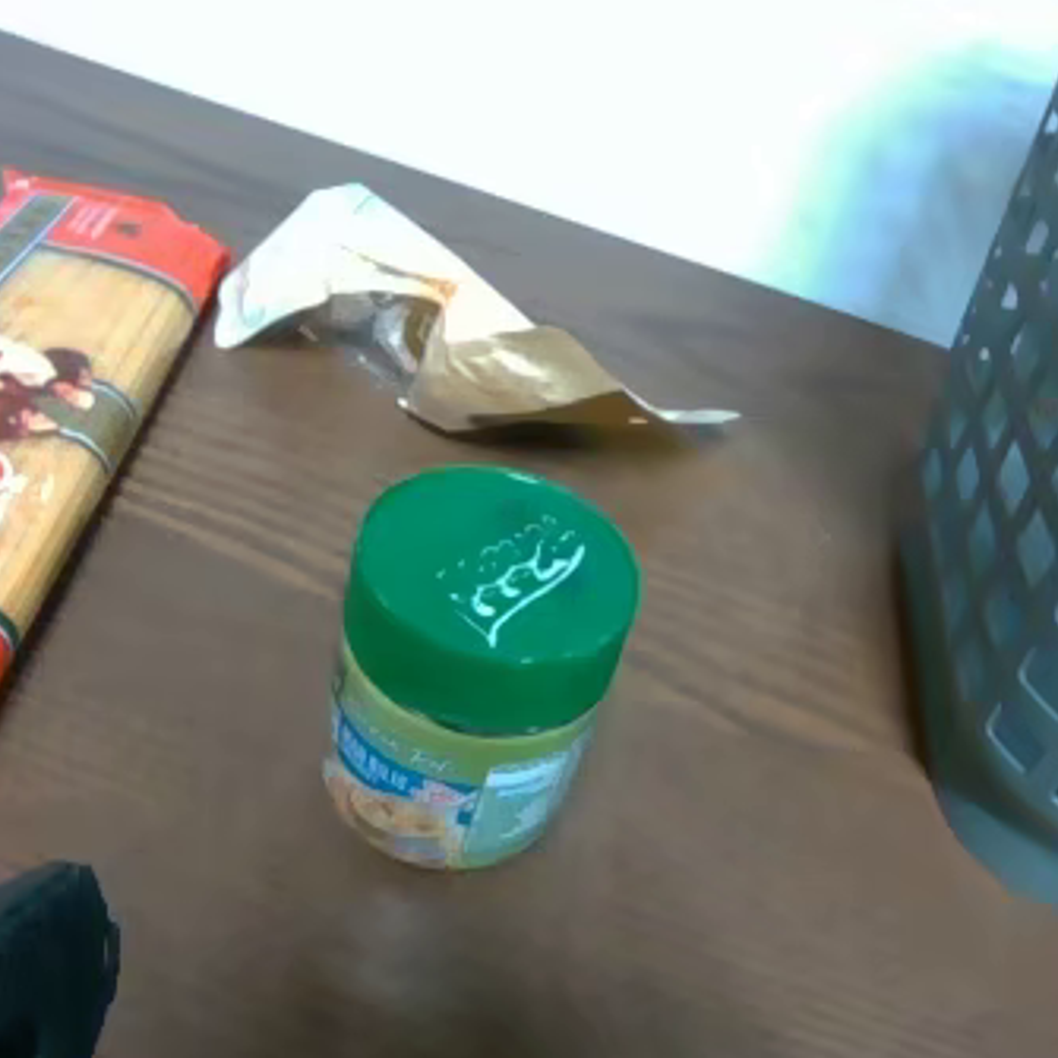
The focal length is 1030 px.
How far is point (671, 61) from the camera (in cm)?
54.9
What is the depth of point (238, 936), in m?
0.237
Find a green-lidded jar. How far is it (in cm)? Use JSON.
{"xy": [494, 573], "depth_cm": 22.7}
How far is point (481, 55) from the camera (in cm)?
56.4
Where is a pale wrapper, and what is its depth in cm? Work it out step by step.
Location: (348, 276)
Opposite edges: (255, 252), (710, 425)
Span in the image = √((710 - 255)² + (425 - 252)²) = 487 px
True span ≈ 20.0 cm
Depth = focal length · true span / span in the image = 1030 · 20.0 / 487 = 42.3 cm
